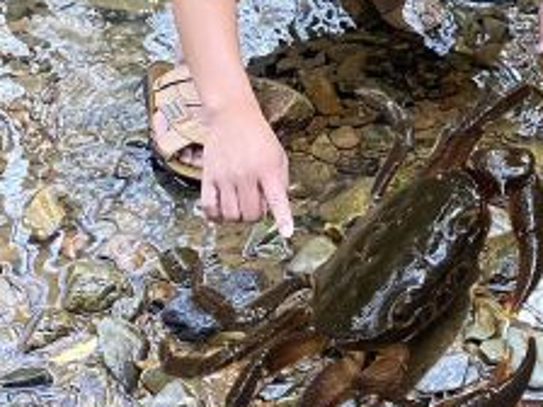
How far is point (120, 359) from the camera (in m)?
2.494
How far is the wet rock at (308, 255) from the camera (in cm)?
277.8
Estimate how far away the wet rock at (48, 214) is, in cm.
286.7
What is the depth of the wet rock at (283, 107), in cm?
317.4
